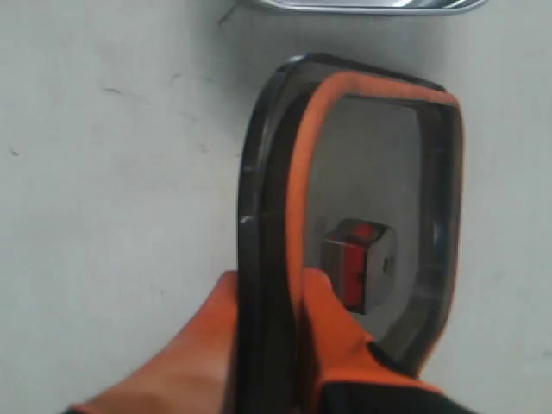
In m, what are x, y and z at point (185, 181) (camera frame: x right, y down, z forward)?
(-0.051, -0.004, 0.244)

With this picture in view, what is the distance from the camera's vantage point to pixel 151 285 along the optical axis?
24.9 cm

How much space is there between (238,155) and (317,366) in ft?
0.597

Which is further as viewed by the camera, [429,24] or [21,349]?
[429,24]

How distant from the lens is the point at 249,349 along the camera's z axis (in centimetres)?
9.6

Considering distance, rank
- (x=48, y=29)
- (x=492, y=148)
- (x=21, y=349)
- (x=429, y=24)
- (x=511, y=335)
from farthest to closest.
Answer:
1. (x=511, y=335)
2. (x=492, y=148)
3. (x=429, y=24)
4. (x=21, y=349)
5. (x=48, y=29)

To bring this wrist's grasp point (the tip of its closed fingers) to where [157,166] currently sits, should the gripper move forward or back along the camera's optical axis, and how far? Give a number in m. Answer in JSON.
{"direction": "forward", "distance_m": 0.119}

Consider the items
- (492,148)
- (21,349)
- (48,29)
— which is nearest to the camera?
(48,29)

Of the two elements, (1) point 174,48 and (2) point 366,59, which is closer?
(1) point 174,48

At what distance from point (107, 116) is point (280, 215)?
169 millimetres

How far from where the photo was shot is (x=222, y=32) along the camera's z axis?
236 millimetres

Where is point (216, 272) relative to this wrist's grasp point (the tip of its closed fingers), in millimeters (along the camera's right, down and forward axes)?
(-34, 18, 137)

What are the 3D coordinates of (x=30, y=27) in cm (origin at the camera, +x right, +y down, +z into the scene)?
(-12.2, -8.1, 21.5)

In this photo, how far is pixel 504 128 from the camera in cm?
28.7

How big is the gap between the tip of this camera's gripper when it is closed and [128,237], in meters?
0.147

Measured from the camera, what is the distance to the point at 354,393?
6.4 cm

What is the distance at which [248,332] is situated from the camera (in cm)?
9.6

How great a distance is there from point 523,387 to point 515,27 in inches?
10.33

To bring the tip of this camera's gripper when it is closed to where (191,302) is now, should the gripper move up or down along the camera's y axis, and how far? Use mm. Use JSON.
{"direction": "down", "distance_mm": 36}

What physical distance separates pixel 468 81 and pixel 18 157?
26.8 centimetres

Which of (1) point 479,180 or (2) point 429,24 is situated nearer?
(2) point 429,24

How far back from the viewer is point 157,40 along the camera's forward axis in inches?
9.01

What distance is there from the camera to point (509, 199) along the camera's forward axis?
297 millimetres

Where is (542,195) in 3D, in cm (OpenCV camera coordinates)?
(18.8, 0.5, 30.2)

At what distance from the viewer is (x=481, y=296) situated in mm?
304

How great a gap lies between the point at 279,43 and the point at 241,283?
18.0 cm

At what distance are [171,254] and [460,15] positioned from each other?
0.229 metres
